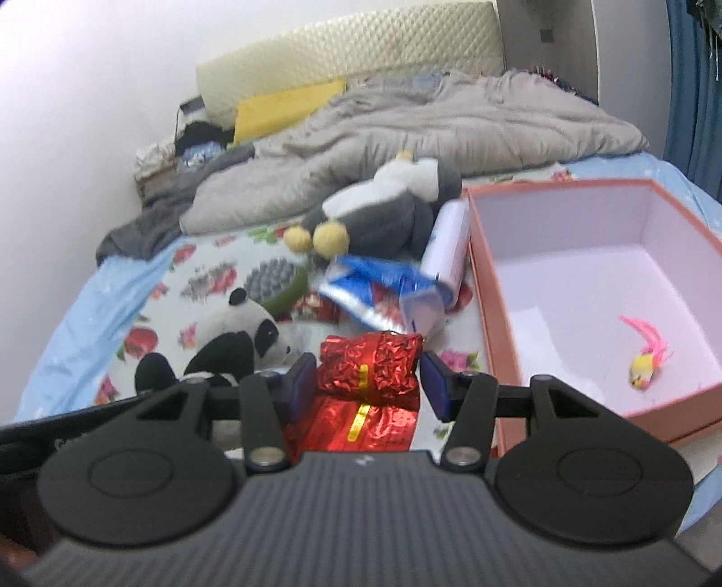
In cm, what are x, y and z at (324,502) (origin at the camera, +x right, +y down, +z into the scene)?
(-0.7, 3.5, 4.4)

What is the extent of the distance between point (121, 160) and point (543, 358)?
84.24 inches

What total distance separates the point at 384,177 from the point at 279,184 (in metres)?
0.326

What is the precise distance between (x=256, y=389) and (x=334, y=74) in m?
1.996

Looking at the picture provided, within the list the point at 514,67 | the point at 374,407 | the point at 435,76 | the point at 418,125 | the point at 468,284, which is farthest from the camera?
the point at 514,67

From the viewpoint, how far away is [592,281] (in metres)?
0.394

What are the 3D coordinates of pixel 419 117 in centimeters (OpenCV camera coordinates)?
(14.0, -42.7, 80.8)

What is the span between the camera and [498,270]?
0.458 m

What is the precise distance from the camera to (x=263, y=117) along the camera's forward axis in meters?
1.589

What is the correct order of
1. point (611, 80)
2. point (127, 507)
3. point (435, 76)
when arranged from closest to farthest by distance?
point (127, 507), point (435, 76), point (611, 80)

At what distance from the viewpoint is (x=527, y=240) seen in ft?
1.476

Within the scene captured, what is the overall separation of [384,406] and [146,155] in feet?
6.824

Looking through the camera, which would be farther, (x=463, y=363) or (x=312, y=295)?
(x=312, y=295)

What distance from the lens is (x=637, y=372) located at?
0.262 m

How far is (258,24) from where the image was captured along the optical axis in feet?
4.914

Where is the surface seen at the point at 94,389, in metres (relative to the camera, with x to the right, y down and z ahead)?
(-0.478, 0.195, 0.421)

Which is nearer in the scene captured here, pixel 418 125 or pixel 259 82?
pixel 418 125

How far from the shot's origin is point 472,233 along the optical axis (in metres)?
0.425

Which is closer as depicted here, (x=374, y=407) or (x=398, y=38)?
(x=374, y=407)

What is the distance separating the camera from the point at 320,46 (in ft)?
5.137

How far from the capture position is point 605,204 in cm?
39.3

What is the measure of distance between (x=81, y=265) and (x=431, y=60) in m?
2.163

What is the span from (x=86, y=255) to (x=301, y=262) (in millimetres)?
1425
